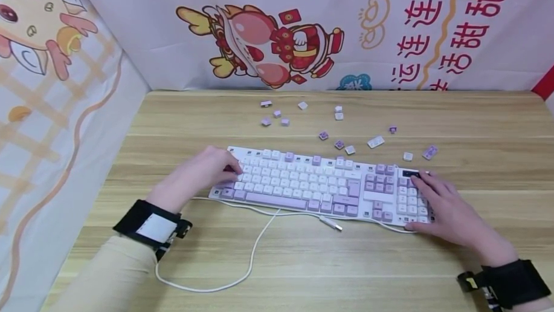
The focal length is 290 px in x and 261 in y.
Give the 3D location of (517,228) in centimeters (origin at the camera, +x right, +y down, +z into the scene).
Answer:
(44.7, 15.2, 49.4)

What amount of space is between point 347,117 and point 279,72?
0.654 feet

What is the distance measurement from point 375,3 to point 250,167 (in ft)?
1.424

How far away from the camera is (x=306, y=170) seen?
58.3 cm

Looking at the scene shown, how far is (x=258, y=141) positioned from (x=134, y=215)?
29.1cm

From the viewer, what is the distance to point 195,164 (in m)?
0.479

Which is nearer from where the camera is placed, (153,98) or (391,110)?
(391,110)

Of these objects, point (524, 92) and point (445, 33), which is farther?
point (524, 92)

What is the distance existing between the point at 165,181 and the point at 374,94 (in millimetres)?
523

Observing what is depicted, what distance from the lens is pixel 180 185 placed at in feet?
1.528

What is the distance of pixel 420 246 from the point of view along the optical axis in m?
0.507

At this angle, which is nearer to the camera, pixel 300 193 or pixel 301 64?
pixel 300 193

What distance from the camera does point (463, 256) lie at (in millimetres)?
488

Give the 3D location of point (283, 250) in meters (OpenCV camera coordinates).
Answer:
(0.013, 0.185, 0.536)

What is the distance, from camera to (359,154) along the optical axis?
616 millimetres

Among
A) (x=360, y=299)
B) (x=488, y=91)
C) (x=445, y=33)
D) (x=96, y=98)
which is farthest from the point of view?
(x=488, y=91)

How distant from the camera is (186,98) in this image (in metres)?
0.759

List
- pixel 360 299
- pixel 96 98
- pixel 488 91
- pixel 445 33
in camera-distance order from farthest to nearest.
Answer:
pixel 488 91, pixel 96 98, pixel 445 33, pixel 360 299

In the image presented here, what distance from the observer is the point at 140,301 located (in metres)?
0.530

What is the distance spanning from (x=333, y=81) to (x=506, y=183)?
45.8cm

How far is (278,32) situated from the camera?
0.569 m

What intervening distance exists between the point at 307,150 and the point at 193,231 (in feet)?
0.916

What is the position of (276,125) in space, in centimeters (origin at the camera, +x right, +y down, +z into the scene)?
(-0.1, -8.0, 67.9)
